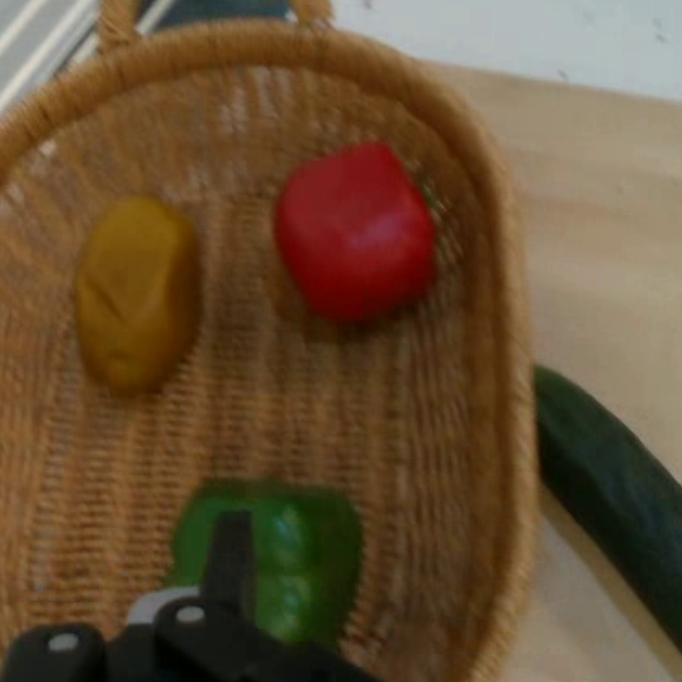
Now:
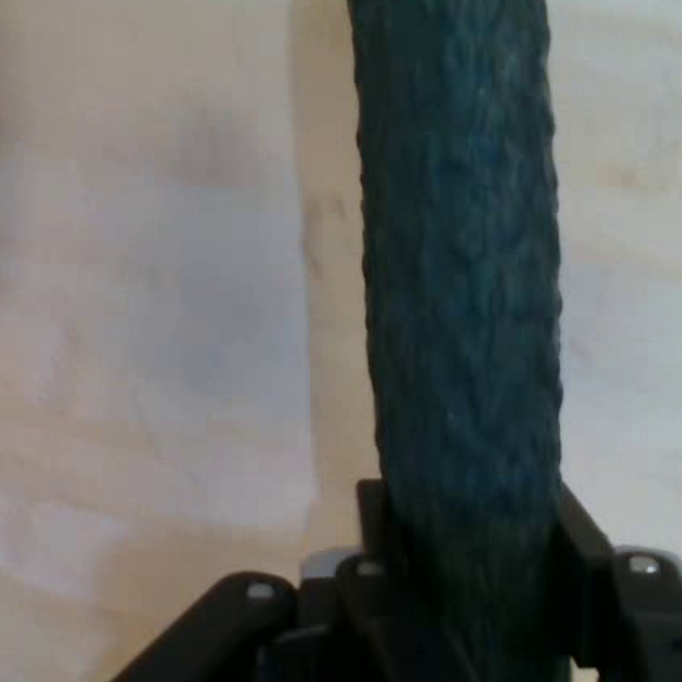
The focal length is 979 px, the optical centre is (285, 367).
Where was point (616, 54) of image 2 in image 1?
out of view
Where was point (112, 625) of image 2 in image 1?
out of view
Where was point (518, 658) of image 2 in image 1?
out of view
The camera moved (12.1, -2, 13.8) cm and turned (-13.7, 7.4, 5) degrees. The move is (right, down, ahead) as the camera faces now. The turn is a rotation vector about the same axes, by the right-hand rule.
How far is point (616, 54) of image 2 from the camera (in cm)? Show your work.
In image 1: out of view, so can't triangulate
Depth by eye: about 27.2 cm
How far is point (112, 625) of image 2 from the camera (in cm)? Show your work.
In image 1: out of view, so can't triangulate
Depth by eye: about 27.6 cm
